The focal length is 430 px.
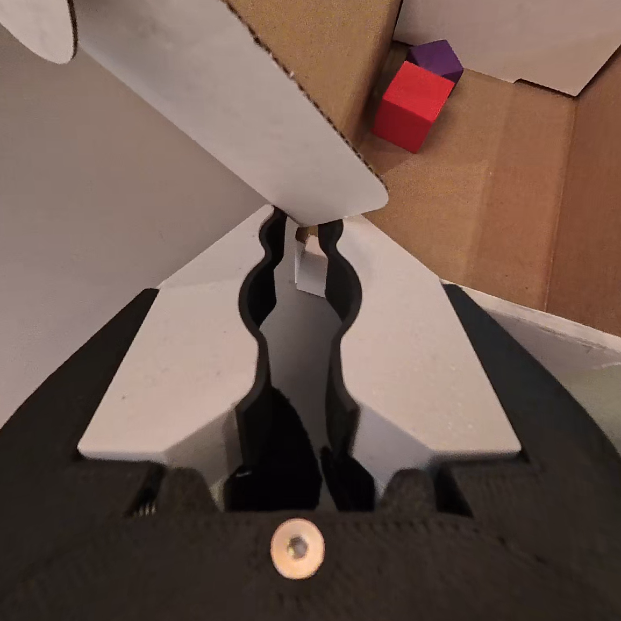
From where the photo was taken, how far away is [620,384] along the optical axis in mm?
188

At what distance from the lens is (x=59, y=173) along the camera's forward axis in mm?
184

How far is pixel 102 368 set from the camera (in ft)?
0.253

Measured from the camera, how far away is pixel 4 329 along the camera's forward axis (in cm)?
16.8

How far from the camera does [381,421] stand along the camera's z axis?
70 mm

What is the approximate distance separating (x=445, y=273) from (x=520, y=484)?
13.5 centimetres

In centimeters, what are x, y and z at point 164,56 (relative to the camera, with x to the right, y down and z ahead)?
(-2.5, -4.5, 6.9)

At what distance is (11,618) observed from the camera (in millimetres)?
49

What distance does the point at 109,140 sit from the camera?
7.46 inches

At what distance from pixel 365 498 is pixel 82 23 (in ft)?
0.539

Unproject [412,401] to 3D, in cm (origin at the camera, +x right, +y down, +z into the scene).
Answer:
(1.6, 1.4, 7.3)

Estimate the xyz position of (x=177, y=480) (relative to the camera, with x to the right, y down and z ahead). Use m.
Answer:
(-0.018, 0.022, 0.063)

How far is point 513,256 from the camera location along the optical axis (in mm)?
194

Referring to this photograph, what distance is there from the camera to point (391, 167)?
0.197m
